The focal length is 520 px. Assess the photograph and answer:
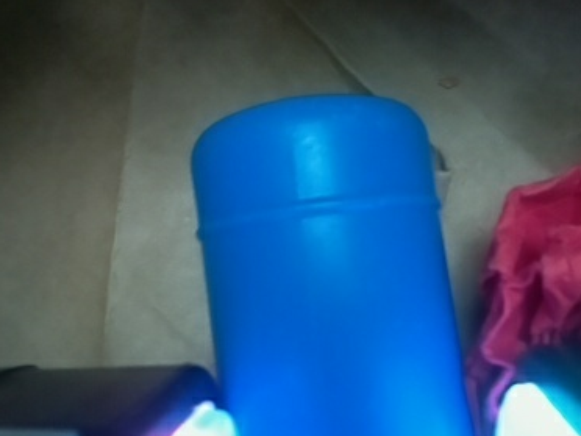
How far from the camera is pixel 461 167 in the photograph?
8.4cm

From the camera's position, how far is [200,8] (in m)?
0.098

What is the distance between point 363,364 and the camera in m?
0.058

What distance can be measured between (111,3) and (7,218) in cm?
4.5

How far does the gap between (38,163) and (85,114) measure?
12 millimetres

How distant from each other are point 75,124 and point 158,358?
0.046 metres

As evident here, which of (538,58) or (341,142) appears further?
(538,58)

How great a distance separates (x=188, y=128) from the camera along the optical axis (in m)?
0.094

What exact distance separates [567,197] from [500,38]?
0.106 feet

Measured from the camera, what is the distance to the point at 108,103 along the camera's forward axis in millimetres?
98

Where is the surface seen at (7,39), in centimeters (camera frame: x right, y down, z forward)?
(-5.7, -3.6, 10.5)

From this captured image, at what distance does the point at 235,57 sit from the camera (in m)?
0.095

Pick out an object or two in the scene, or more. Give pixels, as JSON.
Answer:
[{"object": "blue bottle", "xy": [336, 352]}]

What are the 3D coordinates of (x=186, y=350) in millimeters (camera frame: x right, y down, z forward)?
(-17, 22, 87)

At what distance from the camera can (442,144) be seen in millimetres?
86

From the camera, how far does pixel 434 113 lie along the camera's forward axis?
3.42 inches

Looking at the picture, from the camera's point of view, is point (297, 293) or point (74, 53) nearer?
point (297, 293)
